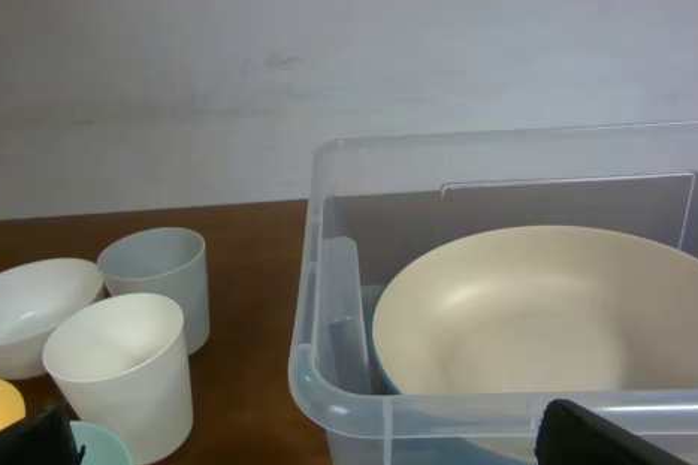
<question>How far ahead of the fingertips is the container at (x=677, y=183), measured along the gripper's pointing direction in mm?</question>
<answer>281 millimetres in the pointing direction.</answer>
<question>Horizontally speaking, is the large bowl at (x=538, y=308) right of the tool tip? Write 1 for yes and 0 for no.</question>
<answer>1</answer>
<question>Before grasping the container at (x=677, y=183), should you move the gripper right? Write 1 for yes and 0 for no.</question>
<answer>1</answer>
